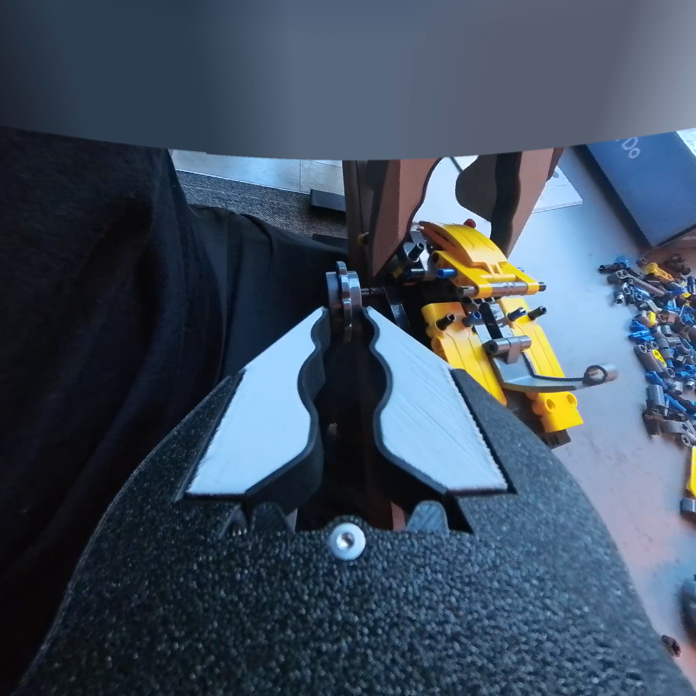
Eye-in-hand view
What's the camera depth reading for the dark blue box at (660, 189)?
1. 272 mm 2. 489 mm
1. 272 mm
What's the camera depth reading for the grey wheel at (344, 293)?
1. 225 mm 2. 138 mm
2. 138 mm
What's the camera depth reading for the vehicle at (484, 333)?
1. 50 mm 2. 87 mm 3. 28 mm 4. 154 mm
4. 154 mm
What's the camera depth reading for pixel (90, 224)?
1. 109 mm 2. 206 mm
1. 109 mm
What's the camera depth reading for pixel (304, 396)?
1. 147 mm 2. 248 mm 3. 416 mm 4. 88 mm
4. 88 mm
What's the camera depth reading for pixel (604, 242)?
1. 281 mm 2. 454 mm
1. 281 mm
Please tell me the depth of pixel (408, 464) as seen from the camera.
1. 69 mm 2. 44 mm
1. 69 mm
